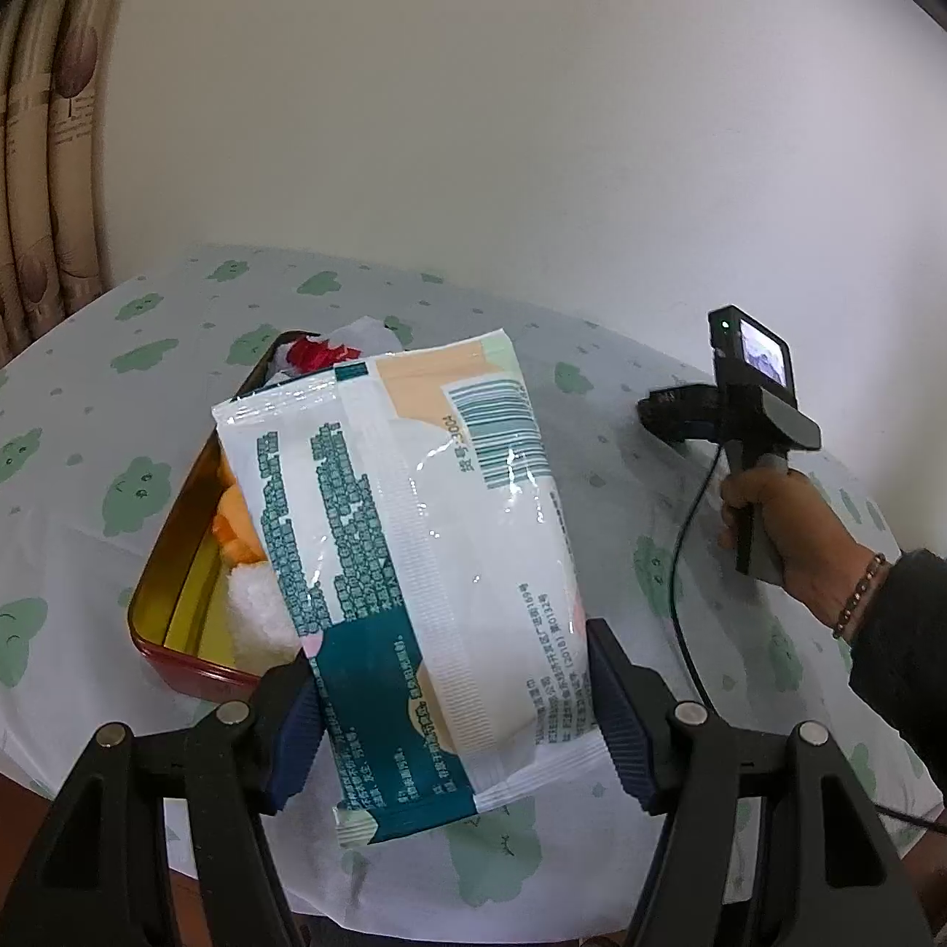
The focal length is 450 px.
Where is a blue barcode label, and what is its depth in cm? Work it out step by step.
Location: (495, 412)
Edge pixels: (484, 381), (515, 481)
Size in pixels = sqrt((515 - 484)^2 + (481 - 381)^2) = 105 px
True size: about 2.7 cm
Depth = focal length * true size / size in pixels = 450 * 2.7 / 105 = 11.6 cm
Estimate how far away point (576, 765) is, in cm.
10.2
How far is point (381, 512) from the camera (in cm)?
10.1
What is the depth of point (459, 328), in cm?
45.1
